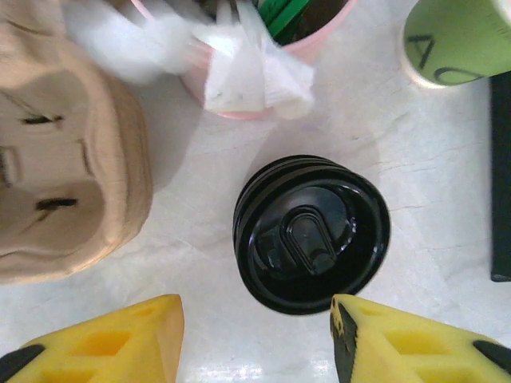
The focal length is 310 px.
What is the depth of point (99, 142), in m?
0.132
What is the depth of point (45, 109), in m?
0.160
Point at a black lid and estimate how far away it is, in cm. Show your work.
Location: (311, 230)
Endpoints: (271, 307), (341, 166)
Span in pixels = √((341 - 271)² + (307 - 166)²) = 157 px
Actual span ≈ 8.8 cm
Distance from the camera = focal length × actual span / span in pixels = 310 × 8.8 / 157 = 17.4 cm
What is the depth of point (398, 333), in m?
0.069
